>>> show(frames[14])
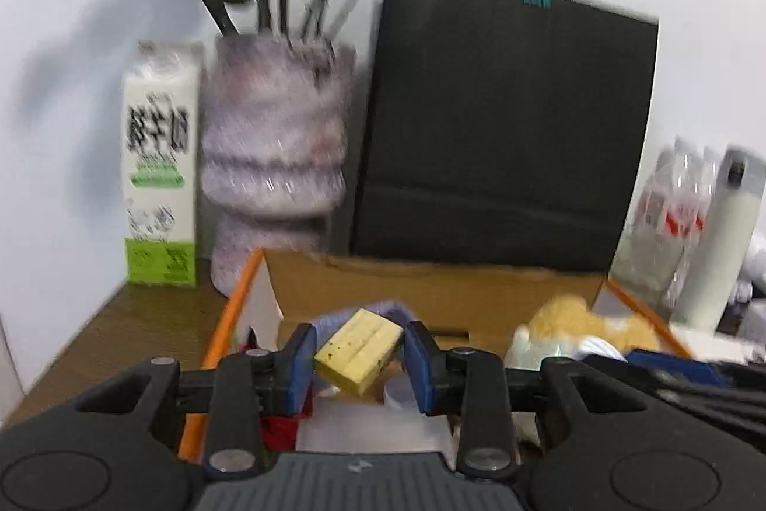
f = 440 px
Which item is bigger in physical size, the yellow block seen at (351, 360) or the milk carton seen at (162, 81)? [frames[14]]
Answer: milk carton
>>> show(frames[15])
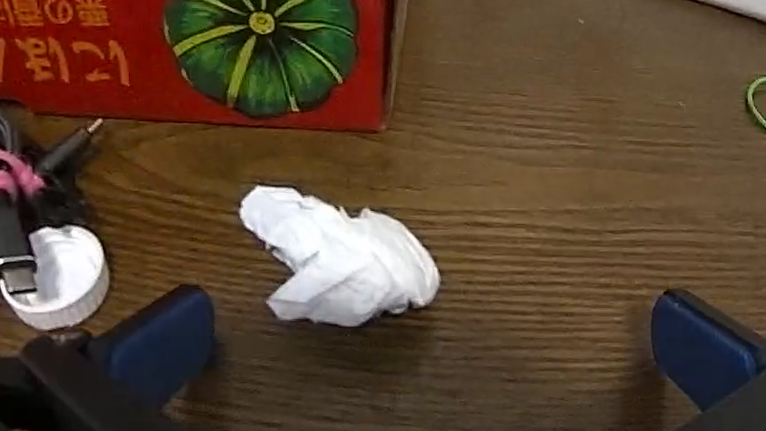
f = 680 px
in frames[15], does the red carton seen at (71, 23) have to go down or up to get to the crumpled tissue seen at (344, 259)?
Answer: down
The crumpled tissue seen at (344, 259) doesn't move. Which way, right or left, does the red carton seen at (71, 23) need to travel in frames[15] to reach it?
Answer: right
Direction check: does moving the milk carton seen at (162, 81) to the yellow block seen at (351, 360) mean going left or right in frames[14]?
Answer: right
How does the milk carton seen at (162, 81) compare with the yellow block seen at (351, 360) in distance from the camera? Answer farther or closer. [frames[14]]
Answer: farther
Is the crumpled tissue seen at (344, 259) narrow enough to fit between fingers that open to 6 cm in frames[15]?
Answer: yep
